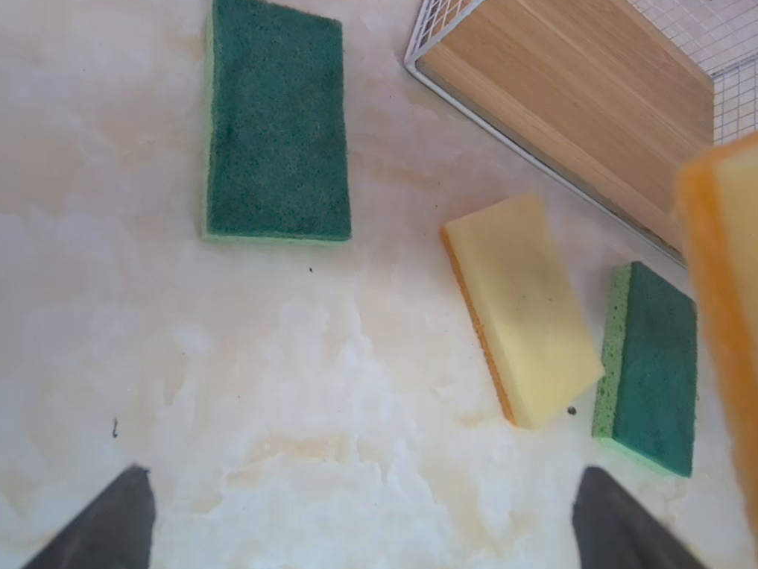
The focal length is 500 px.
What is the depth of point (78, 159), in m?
0.218
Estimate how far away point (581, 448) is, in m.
0.312
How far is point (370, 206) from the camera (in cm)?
28.1
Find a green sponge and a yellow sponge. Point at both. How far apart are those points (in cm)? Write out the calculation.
Green sponge: pixel (276, 183), depth ≈ 23.5 cm
Yellow sponge: pixel (534, 335), depth ≈ 28.6 cm
Offset in the image plane ≈ 16.1 cm
Depth offset = 28.6 − 23.5 = 5.1 cm
Distance = √(offset in the image plane² + depth offset²) = √(16.1² + 5.1²) = 16.9 cm
